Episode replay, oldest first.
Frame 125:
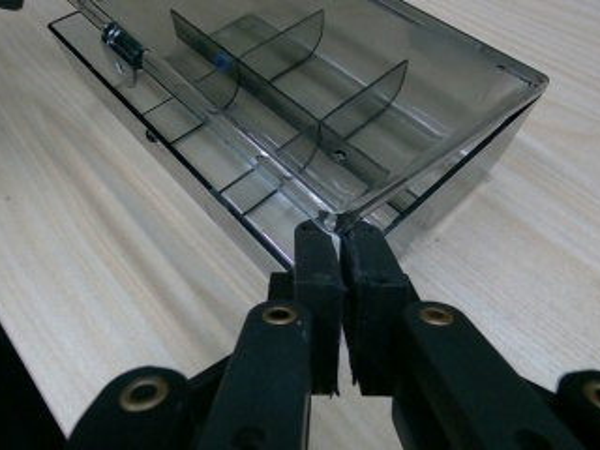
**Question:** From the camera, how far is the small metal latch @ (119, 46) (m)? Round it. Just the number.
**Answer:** 0.17

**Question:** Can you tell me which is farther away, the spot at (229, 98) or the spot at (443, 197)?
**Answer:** spot at (229, 98)

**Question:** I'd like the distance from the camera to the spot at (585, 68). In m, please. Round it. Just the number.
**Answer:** 0.23

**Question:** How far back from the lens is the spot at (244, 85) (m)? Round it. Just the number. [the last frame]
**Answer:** 0.21

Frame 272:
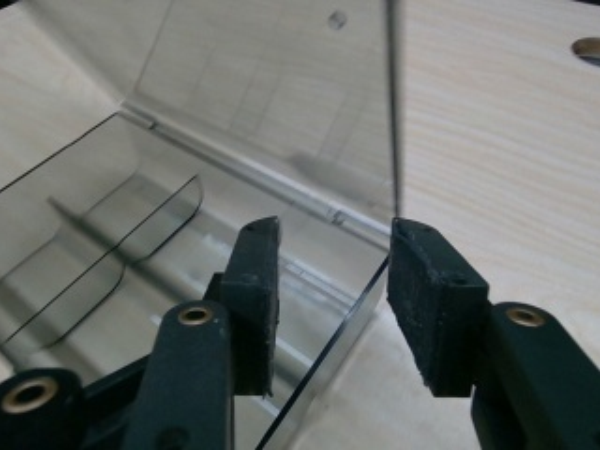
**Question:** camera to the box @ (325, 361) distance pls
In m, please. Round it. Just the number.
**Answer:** 0.15

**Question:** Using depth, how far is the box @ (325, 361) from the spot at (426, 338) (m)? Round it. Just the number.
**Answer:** 0.08

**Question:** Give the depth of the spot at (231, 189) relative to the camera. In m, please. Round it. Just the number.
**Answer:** 0.25

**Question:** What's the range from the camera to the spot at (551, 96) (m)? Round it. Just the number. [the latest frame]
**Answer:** 0.30

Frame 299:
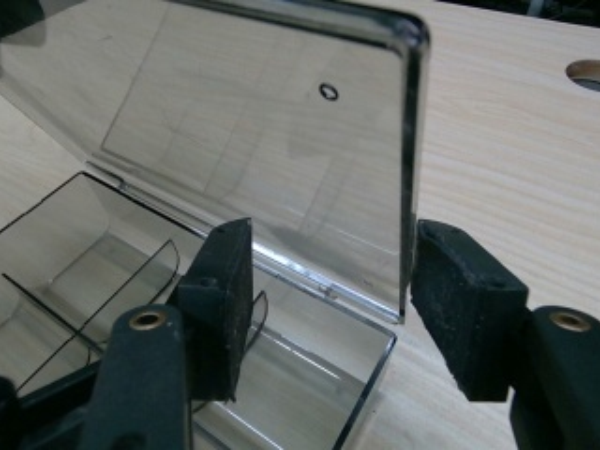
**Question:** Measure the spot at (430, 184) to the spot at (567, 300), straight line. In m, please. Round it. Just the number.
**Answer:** 0.10

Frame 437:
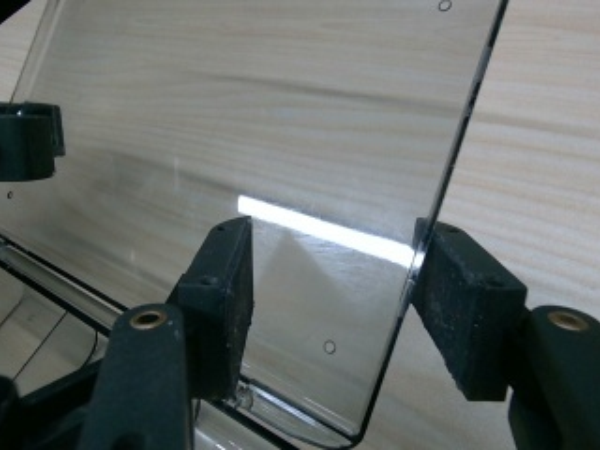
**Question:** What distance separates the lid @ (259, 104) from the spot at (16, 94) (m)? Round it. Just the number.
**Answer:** 0.23

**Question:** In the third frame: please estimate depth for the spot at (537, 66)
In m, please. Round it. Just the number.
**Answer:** 0.33

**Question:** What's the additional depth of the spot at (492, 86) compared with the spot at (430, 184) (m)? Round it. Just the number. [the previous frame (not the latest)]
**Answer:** 0.06

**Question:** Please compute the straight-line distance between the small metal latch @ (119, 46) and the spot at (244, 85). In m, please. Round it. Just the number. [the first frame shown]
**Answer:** 0.06

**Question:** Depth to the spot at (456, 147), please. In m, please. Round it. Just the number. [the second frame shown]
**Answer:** 0.27

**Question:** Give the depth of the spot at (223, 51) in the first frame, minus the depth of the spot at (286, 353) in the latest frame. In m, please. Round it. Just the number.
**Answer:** 0.06

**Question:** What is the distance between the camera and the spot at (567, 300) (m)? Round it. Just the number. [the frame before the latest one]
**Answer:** 0.20

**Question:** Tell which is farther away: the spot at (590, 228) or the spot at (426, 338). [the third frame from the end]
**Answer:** spot at (590, 228)

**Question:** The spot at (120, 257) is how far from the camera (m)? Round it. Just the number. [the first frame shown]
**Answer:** 0.17

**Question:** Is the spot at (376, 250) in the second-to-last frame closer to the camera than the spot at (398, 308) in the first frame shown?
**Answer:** No.

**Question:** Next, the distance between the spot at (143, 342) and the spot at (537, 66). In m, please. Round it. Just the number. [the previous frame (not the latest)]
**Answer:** 0.38

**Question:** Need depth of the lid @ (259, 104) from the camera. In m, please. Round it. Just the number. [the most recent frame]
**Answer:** 0.24

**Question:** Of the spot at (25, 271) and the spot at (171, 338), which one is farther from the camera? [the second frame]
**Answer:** spot at (25, 271)

